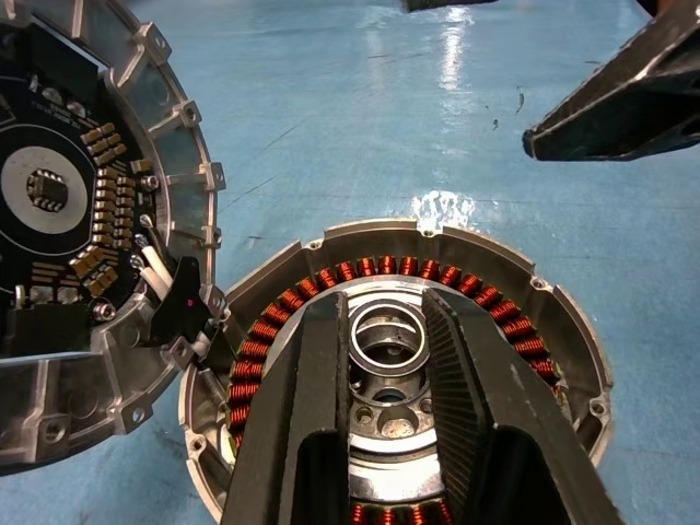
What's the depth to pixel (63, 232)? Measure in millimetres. 86 millimetres.
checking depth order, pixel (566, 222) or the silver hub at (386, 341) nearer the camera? The silver hub at (386, 341).
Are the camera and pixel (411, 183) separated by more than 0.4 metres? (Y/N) N.
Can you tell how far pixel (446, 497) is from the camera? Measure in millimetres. 82 millimetres.
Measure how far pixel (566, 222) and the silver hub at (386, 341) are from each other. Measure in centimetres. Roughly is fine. 11 centimetres.
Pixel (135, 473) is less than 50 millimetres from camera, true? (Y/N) N.
